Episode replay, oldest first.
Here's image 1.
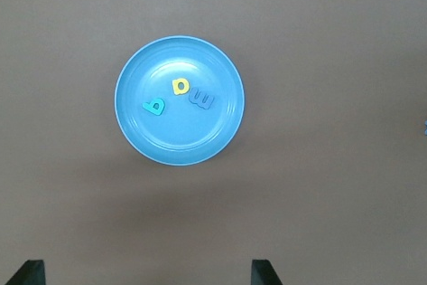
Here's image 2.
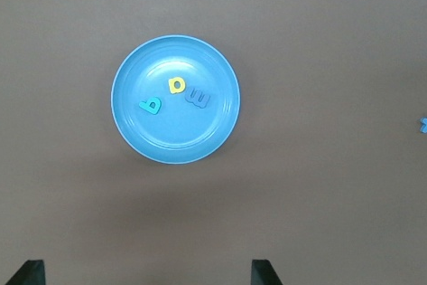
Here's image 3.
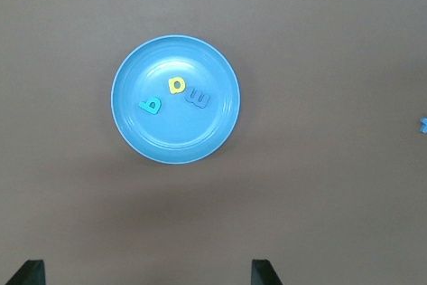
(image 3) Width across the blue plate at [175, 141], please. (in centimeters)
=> Best guess: 19.8 centimetres.
